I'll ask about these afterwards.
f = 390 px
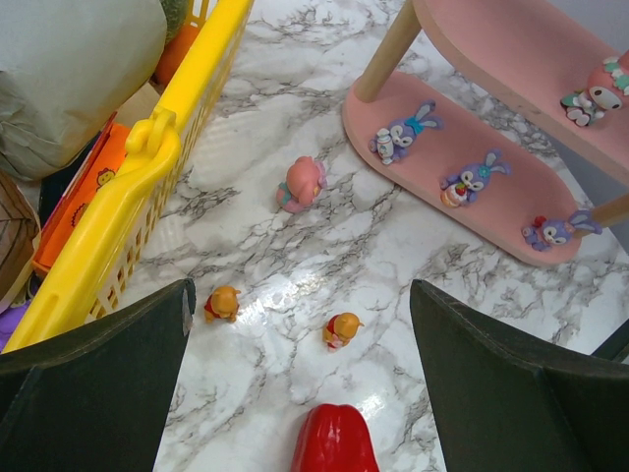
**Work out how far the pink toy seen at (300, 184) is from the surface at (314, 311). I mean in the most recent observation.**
134mm

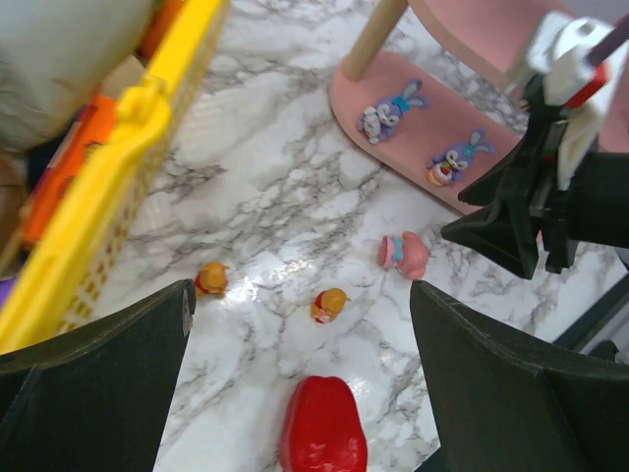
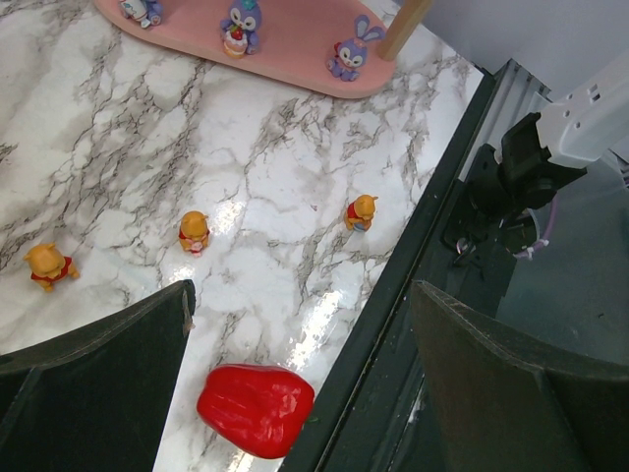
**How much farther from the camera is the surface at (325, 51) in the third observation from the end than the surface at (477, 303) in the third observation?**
76mm

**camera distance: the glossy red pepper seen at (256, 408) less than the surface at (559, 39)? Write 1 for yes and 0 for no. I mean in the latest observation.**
1

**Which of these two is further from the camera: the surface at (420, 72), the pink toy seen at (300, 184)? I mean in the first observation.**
the surface at (420, 72)

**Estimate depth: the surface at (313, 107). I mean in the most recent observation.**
501mm

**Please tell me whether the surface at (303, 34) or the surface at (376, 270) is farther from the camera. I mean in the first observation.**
the surface at (303, 34)

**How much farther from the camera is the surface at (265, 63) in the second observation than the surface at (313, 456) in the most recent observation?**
137mm

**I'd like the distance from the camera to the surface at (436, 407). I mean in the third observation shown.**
117mm

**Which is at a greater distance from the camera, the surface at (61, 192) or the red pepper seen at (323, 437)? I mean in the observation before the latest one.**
the red pepper seen at (323, 437)

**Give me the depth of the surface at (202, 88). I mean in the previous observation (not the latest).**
454mm

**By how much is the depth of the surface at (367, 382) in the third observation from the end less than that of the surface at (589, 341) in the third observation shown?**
125mm

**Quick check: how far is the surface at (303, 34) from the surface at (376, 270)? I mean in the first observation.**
361mm

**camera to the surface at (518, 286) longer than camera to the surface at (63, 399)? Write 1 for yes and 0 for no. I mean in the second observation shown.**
1

